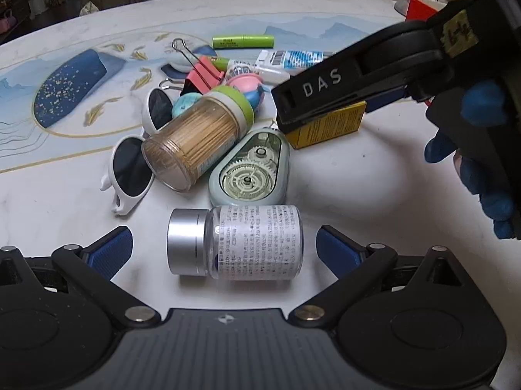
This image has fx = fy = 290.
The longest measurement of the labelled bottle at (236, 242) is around 7 centimetres.
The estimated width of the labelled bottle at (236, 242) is 4 centimetres.
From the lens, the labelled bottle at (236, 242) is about 14 centimetres away.
